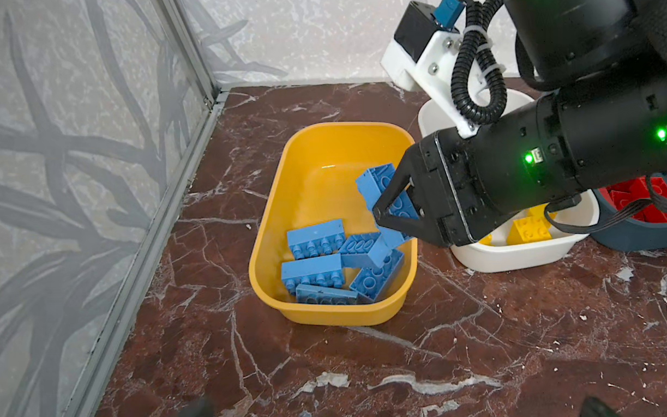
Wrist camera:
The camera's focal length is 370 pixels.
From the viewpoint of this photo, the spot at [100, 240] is 50.5 centimetres away.
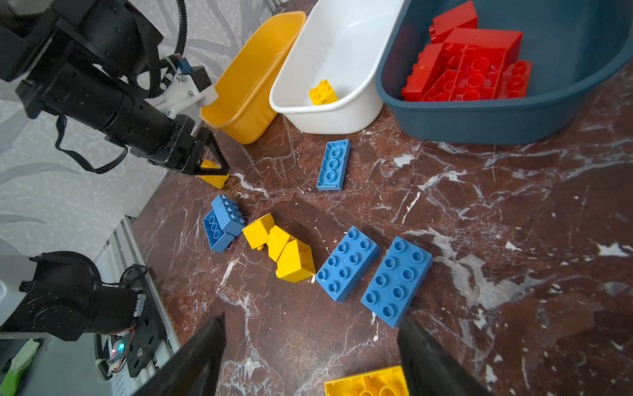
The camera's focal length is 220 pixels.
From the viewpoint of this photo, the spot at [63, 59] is 20.7 centimetres away.
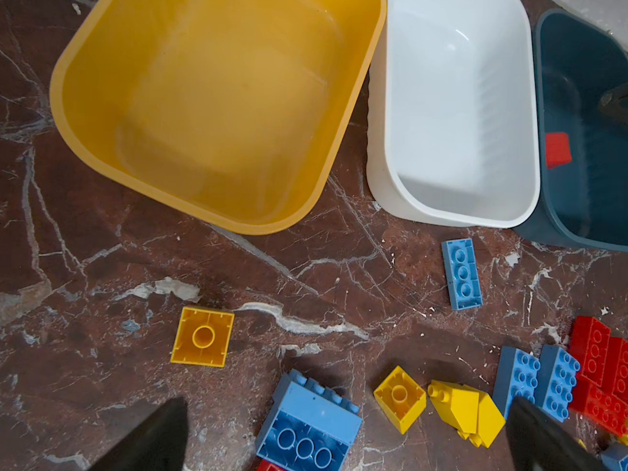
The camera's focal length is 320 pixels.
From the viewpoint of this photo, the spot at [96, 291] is 24.2 centimetres away.
